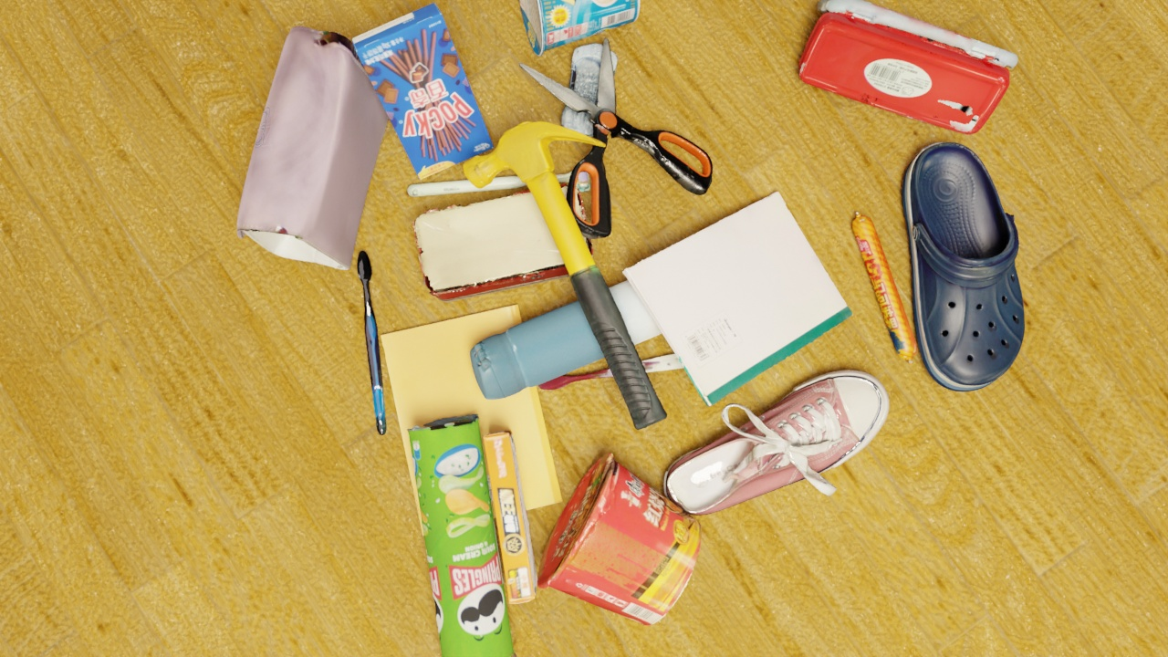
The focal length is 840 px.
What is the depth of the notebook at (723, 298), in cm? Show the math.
Edge pixels: (665, 338), (811, 246)
True size across the view ≈ 16.8 cm
Size in pixels = √((811 − 665)² + (338 − 246)²) = 173 px
Depth = focal length × true size / size in pixels = 840 × 16.8 / 173 = 81.6 cm
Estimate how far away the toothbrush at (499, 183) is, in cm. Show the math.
Edge pixels: (406, 191), (568, 178)
True size across the view ≈ 16.8 cm
Size in pixels = √((568 − 406)² + (191 − 178)²) = 163 px
Depth = focal length × true size / size in pixels = 840 × 16.8 / 163 = 86.6 cm
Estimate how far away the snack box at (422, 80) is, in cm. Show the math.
Edge pixels: (393, 19), (456, 163)
True size across the view ≈ 15.2 cm
Size in pixels = √((456 − 393)² + (163 − 19)²) = 157 px
Depth = focal length × true size / size in pixels = 840 × 15.2 / 157 = 81.3 cm
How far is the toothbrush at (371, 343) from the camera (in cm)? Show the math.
Edge pixels: (362, 250), (383, 434)
True size across the view ≈ 18.9 cm
Size in pixels = √((383 − 362)² + (434 − 250)²) = 185 px
Depth = focal length × true size / size in pixels = 840 × 18.9 / 185 = 85.8 cm
